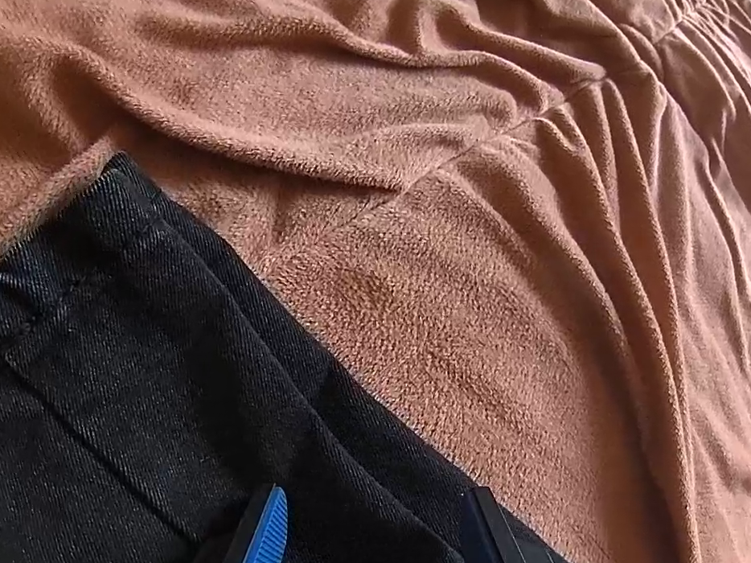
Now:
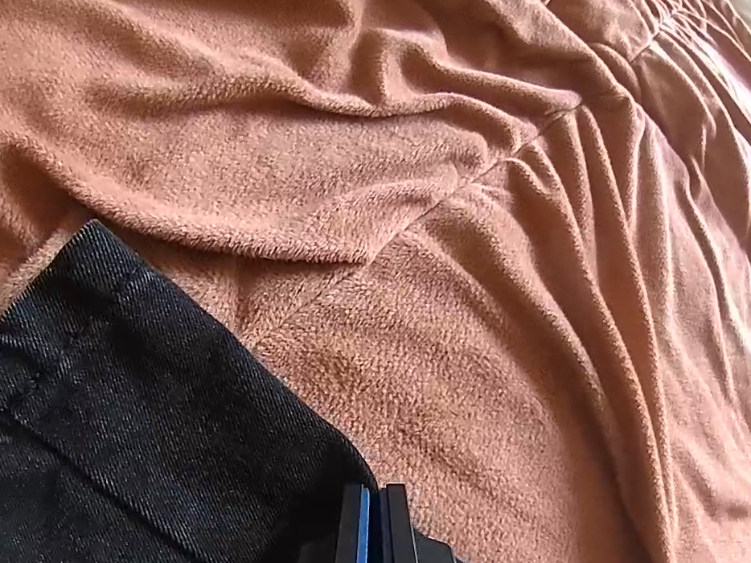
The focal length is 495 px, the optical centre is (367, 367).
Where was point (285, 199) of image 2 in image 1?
[325, 129]
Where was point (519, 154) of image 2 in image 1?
[547, 114]
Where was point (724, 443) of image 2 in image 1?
[739, 415]
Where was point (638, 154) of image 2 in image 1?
[660, 127]
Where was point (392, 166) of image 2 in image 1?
[427, 110]
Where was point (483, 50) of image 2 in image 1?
[514, 18]
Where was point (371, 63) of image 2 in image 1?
[408, 18]
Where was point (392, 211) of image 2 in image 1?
[426, 149]
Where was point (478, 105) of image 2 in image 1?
[509, 66]
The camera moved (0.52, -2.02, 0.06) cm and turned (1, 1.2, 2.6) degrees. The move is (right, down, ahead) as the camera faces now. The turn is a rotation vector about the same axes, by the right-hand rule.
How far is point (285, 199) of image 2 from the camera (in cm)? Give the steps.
In image 1: (325, 129)
Lens distortion: too large to triangulate
Depth ≈ 14.0 cm
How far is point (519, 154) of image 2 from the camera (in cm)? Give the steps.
In image 1: (547, 114)
Lens distortion: too large to triangulate
Depth ≈ 19.0 cm
